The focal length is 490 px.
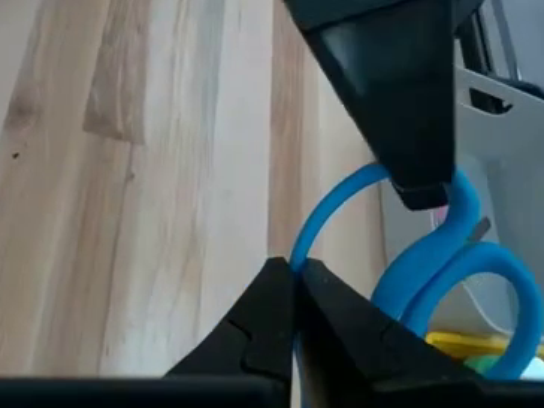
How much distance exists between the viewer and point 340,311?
0.257ft

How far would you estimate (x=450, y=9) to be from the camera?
0.088 meters

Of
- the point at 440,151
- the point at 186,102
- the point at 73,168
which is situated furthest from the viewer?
the point at 186,102

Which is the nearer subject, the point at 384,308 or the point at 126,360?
the point at 384,308

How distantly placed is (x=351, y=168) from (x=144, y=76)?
17.4 cm

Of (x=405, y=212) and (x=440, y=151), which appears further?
(x=405, y=212)

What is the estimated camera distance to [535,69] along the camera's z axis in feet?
7.679

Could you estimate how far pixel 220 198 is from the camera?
0.327 m

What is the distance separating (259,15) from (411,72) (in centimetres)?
34.5

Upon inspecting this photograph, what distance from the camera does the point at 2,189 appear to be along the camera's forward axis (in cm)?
26.5

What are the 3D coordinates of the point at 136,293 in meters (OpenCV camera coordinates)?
(-0.079, 0.052, 0.279)

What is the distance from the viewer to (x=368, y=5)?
0.091m

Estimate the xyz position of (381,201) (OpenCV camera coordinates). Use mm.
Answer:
(87, -2, 390)

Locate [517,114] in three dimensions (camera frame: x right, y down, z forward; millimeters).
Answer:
(206, -76, 415)

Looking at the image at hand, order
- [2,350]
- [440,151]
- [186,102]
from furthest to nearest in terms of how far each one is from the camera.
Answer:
[186,102], [2,350], [440,151]

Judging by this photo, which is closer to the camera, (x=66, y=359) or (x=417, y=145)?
(x=417, y=145)

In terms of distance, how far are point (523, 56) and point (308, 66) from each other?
2.324m

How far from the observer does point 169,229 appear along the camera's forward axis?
0.302 meters

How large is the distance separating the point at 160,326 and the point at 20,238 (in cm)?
9.2

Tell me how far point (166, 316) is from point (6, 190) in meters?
0.115

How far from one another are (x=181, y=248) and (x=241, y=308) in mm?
229

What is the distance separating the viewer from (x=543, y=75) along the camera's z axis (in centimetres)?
235.1

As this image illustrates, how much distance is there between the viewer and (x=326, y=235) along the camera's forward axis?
1.171ft
